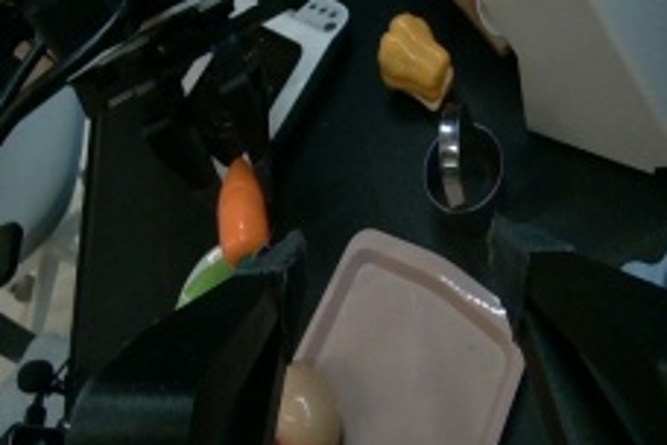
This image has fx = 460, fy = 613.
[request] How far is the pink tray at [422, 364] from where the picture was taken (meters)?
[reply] 0.318 meters
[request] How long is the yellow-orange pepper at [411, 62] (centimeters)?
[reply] 6.3 centimeters
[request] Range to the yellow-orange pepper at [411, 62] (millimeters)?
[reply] 376 millimeters
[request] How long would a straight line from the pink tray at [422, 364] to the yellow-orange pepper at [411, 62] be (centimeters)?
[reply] 17.8 centimeters
